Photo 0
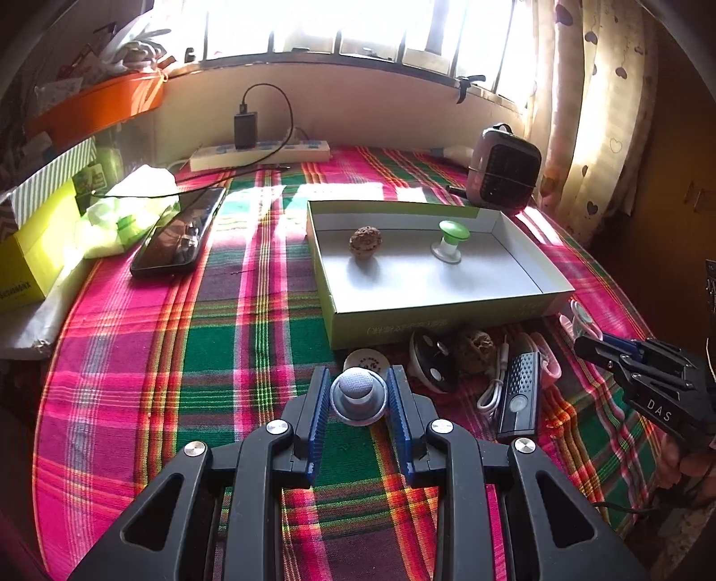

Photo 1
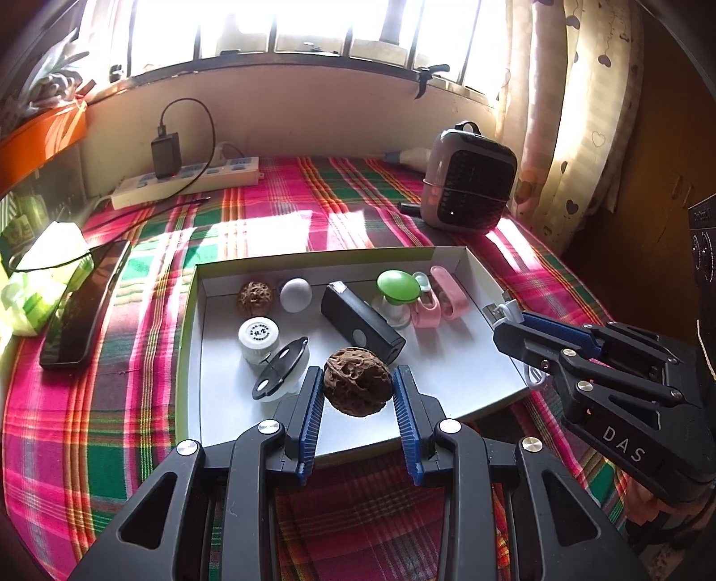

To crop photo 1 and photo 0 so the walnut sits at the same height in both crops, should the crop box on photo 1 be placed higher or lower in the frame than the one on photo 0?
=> Lower.
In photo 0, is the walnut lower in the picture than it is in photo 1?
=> No.
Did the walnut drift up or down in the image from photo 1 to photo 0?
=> Up.
